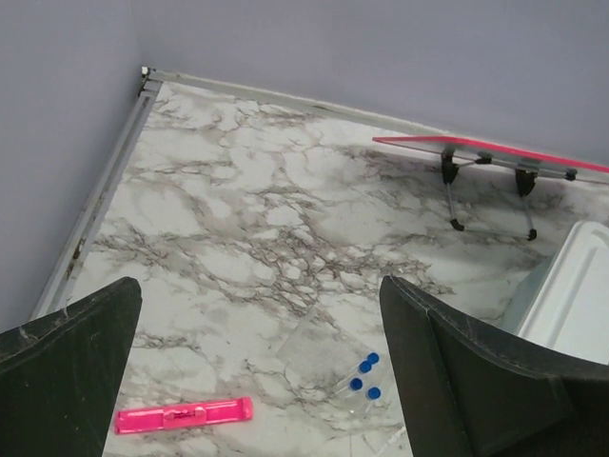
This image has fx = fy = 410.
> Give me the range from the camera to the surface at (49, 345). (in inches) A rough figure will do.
3 in
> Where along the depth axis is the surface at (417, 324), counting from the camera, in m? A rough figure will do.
0.11 m
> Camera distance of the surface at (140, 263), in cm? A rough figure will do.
57 cm
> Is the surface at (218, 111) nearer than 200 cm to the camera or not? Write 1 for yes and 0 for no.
1
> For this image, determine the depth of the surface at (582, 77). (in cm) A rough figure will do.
73 cm
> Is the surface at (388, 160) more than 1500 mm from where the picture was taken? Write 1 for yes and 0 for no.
0
